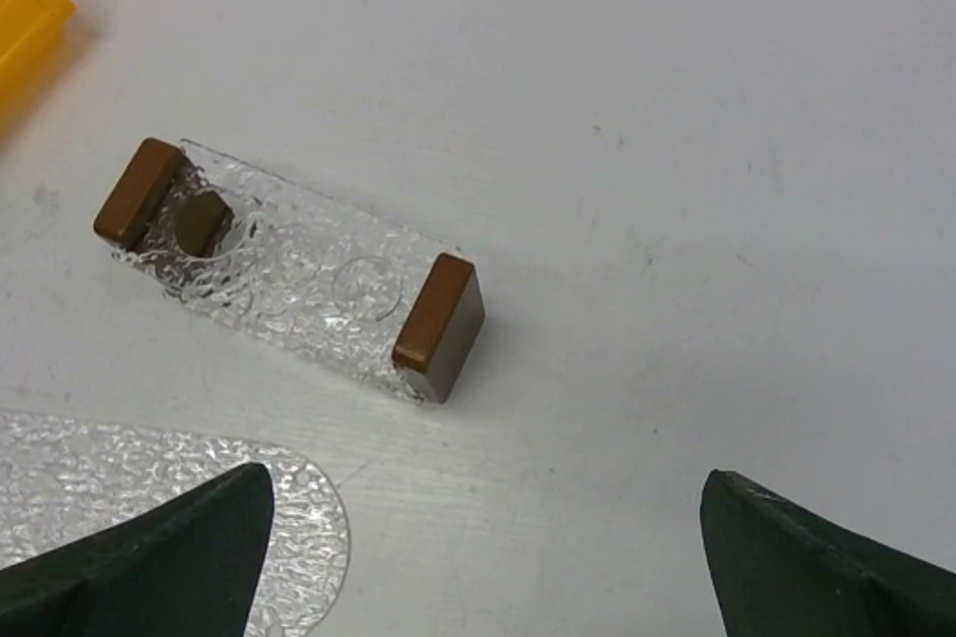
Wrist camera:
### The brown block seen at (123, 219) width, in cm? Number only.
2.2

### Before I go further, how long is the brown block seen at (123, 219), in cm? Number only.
5.8

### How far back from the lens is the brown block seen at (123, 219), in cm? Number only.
35.5

